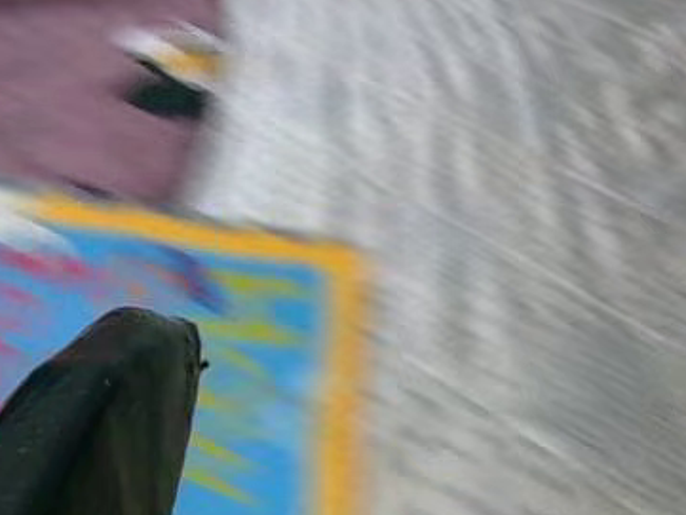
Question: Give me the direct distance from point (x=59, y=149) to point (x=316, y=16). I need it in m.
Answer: About 0.299 m, straight-line.

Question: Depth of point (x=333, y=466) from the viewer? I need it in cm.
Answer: Estimated at 27.7 cm.

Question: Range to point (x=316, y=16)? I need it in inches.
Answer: 25.2 in from the camera.

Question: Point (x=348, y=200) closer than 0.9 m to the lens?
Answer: Yes.

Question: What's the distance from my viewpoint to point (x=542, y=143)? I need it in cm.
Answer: Looks like 50.4 cm.

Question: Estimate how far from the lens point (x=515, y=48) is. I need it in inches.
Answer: Close to 24.7 in.

